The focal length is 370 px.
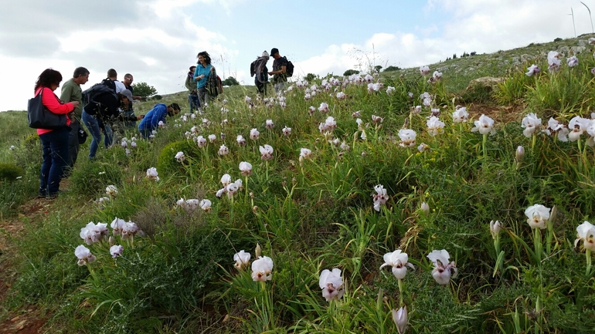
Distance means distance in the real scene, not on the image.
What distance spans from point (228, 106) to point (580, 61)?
5228 millimetres

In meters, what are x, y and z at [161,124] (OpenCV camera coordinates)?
(-2.81, -0.88, 7.69)

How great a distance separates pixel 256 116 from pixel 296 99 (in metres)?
1.21

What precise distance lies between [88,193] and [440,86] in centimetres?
549

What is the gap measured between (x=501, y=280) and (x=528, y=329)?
0.49 meters

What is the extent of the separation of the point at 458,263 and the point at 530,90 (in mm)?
3061

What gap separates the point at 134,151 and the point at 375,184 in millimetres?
5208

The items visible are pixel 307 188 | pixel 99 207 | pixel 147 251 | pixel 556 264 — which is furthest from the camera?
pixel 99 207

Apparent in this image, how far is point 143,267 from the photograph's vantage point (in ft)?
8.57

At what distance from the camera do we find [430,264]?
221cm

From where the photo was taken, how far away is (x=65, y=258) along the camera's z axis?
361 centimetres

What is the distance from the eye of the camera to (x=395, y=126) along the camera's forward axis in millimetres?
4391

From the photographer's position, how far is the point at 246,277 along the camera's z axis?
97.3 inches

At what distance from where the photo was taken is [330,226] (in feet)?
10.1

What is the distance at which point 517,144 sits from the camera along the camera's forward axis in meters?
2.91

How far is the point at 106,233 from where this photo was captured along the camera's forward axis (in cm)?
279

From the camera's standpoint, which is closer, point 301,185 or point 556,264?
point 556,264

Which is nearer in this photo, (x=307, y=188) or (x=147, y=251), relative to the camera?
(x=147, y=251)

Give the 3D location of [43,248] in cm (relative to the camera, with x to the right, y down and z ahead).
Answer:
(-273, 88, 402)

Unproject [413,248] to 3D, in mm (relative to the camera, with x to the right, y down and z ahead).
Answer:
(774, 545, 2480)

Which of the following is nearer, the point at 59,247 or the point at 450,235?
the point at 450,235

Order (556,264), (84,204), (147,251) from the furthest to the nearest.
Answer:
(84,204) > (147,251) > (556,264)

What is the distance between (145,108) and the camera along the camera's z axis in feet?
63.0
